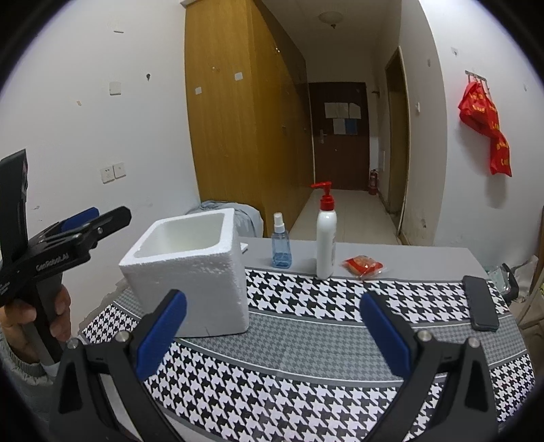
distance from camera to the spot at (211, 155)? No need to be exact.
152cm

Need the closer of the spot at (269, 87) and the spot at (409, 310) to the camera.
The spot at (409, 310)

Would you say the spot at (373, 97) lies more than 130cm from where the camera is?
Yes

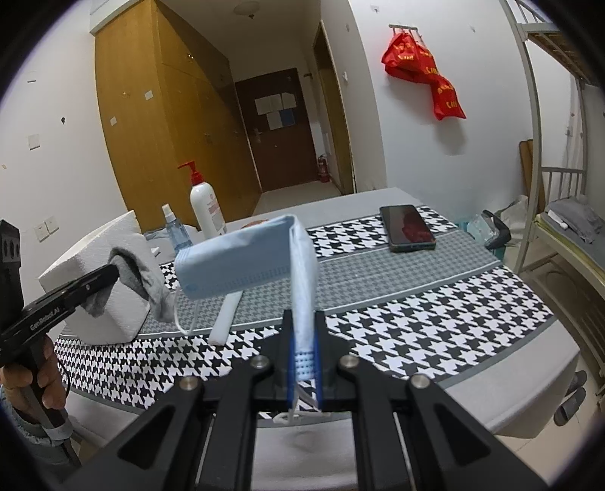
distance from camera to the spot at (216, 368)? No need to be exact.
22cm

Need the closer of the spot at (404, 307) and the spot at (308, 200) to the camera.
The spot at (404, 307)

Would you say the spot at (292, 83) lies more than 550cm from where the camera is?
No

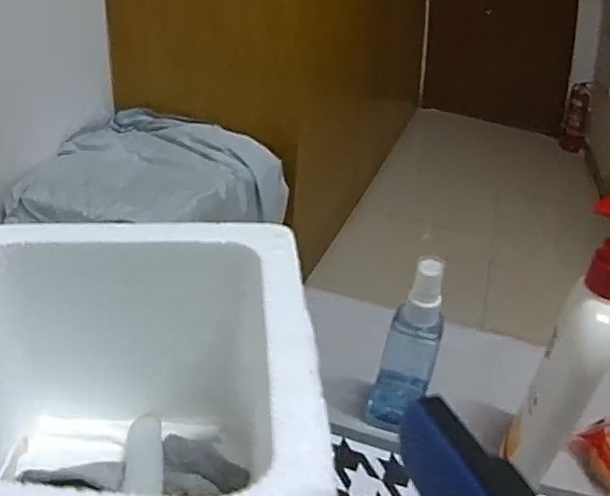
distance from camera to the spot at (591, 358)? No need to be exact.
26cm

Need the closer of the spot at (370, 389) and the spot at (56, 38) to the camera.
The spot at (370, 389)

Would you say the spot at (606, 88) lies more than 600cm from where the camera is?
No

